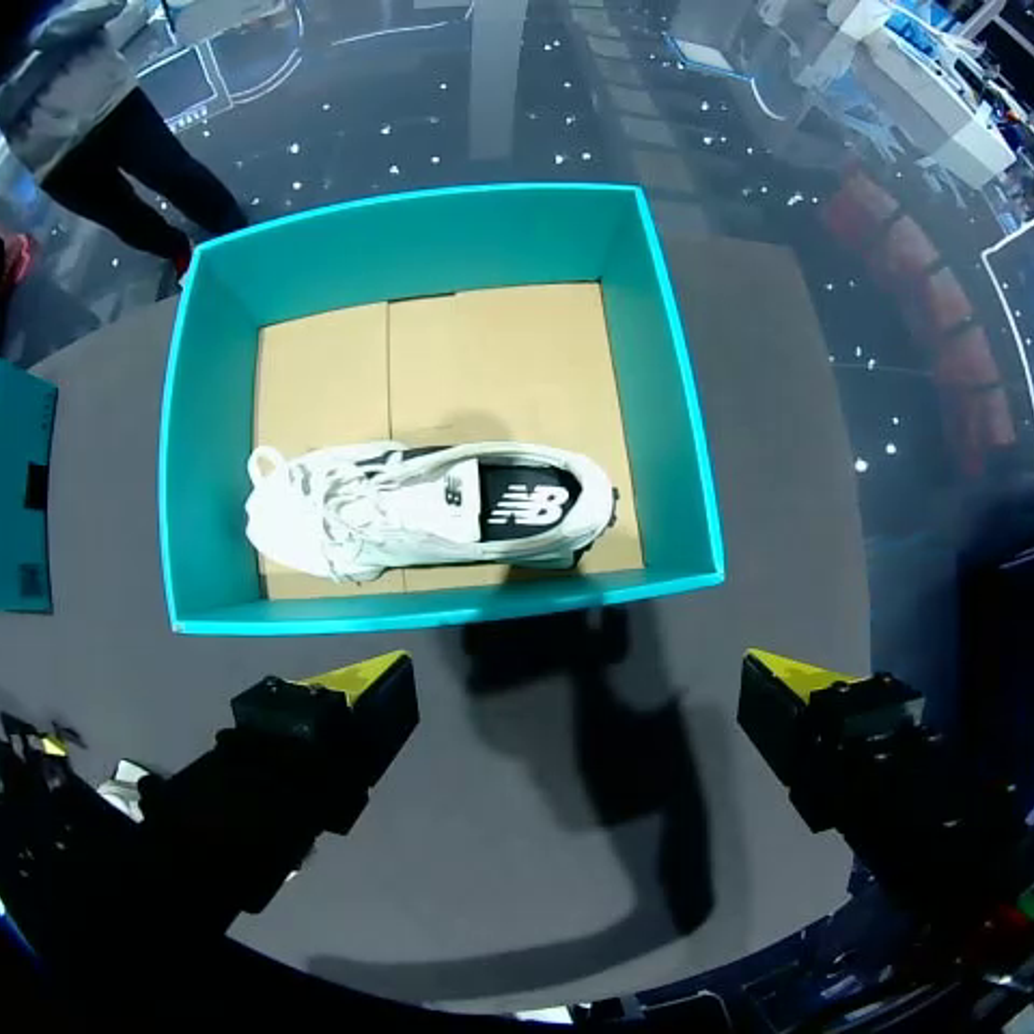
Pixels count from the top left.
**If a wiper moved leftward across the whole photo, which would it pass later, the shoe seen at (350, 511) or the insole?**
The shoe

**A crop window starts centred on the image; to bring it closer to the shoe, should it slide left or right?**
Left

